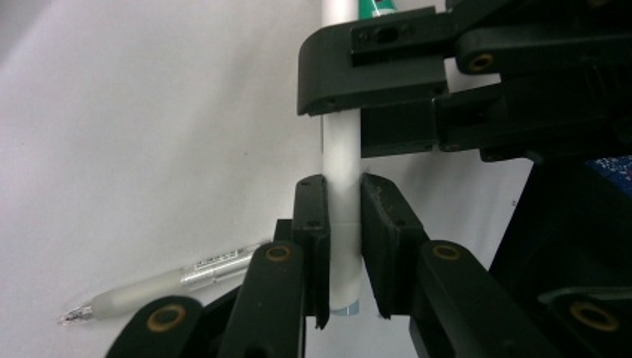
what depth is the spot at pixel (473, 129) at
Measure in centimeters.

~12 cm

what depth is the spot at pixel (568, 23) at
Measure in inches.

~3 in

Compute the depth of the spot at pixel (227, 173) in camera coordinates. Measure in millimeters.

~163 mm

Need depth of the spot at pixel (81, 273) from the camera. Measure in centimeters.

~15 cm

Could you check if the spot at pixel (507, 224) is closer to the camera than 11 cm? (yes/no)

No

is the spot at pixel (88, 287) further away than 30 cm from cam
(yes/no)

No

